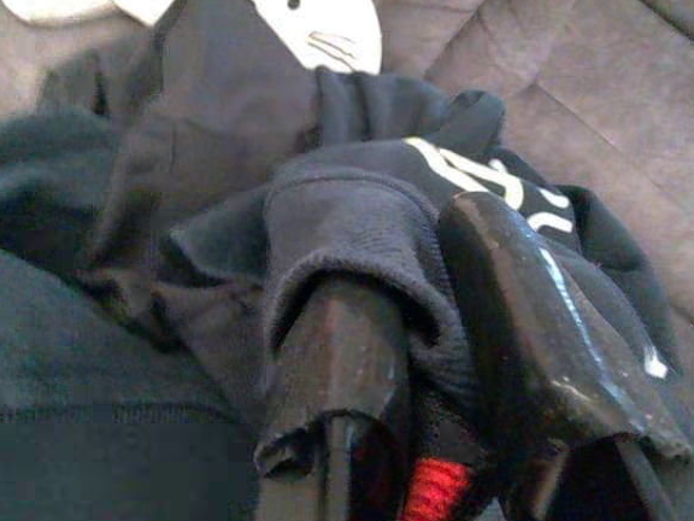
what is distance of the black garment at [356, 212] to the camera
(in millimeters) Roughly 86 millimeters
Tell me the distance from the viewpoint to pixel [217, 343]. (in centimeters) Roughly 11.4 centimeters
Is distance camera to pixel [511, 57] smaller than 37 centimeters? Nope
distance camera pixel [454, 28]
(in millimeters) Roughly 797 millimeters
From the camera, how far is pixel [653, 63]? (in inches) Roughly 27.9 inches
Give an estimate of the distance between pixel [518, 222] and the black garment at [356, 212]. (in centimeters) Roughly 2.7 centimeters
